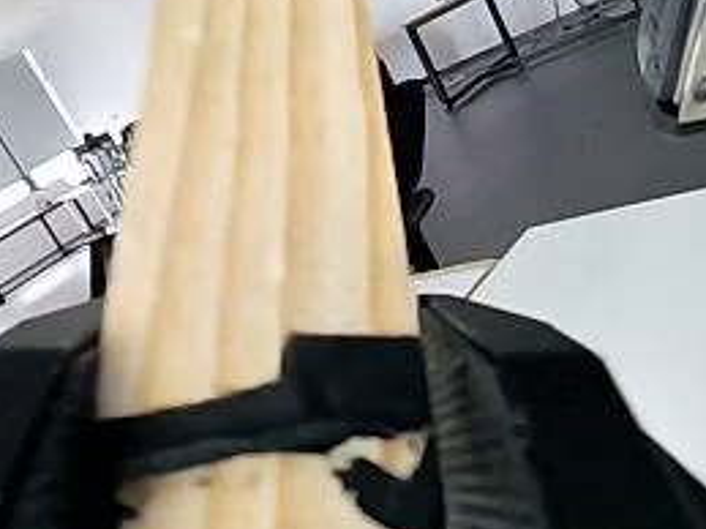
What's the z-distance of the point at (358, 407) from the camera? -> 3.3 in
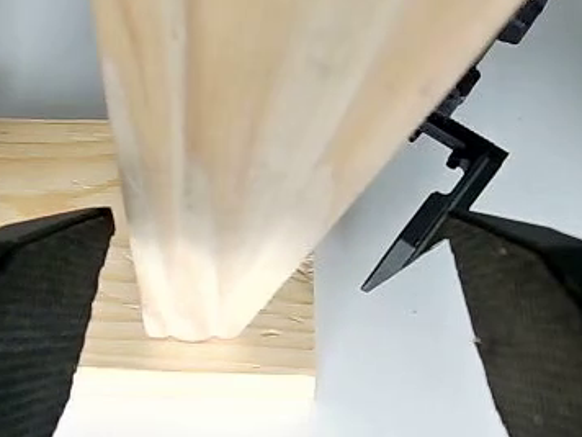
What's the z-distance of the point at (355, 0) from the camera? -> 2.4 in
